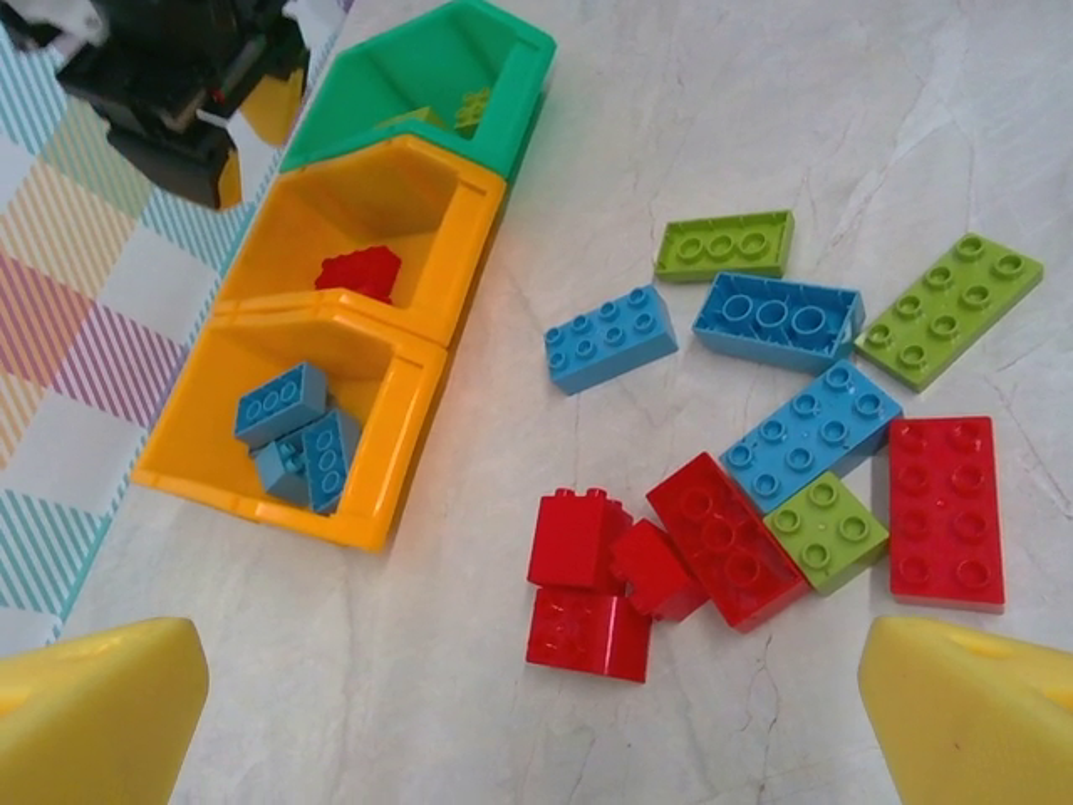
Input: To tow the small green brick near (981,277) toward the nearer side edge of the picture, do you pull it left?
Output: No.
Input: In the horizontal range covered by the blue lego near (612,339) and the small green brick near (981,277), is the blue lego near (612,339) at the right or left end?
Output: Left.
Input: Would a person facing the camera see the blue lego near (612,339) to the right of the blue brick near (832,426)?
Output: Yes.
